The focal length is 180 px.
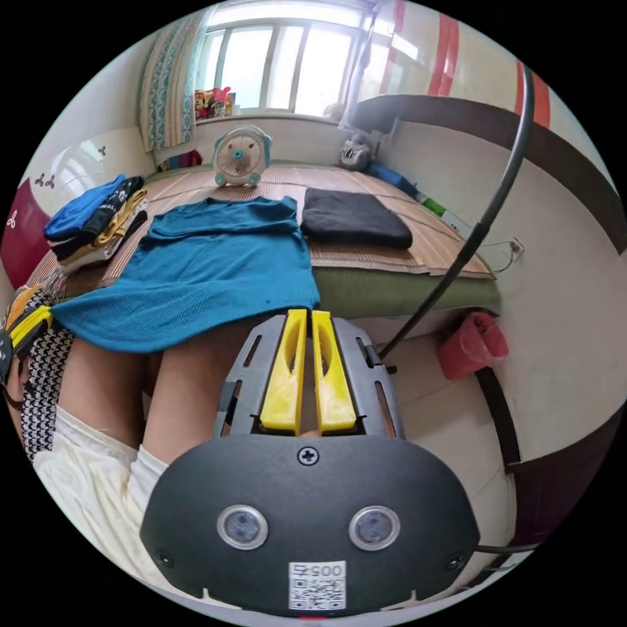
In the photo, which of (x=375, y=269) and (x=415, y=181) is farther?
(x=415, y=181)

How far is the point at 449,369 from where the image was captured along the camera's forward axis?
85.2cm

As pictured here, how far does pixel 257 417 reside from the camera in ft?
0.198

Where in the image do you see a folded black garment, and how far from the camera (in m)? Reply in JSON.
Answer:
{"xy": [352, 218], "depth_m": 0.527}

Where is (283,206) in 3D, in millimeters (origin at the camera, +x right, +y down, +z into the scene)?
(-105, -346, 511)

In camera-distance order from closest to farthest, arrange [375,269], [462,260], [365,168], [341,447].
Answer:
[341,447] < [462,260] < [375,269] < [365,168]

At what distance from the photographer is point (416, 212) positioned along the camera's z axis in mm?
836

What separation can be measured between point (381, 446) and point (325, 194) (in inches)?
29.79

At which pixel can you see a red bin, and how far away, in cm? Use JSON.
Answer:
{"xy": [471, 345], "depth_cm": 68.5}

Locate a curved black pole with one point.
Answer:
(494,210)

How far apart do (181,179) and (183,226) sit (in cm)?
102.5

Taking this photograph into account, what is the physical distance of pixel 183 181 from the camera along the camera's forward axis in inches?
33.49

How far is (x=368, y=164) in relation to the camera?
1385 mm

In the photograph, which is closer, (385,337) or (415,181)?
(385,337)

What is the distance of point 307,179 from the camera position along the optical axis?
94.2 cm

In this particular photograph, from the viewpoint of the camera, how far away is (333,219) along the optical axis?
1.615ft

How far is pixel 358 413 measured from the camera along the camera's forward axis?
0.204 feet

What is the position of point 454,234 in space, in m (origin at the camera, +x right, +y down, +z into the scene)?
(0.740, -0.442, 0.755)

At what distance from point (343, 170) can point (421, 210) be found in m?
0.925

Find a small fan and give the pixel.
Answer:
(240, 155)

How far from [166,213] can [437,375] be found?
59.56 inches

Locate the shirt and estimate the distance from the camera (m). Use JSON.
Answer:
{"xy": [216, 267], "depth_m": 0.383}
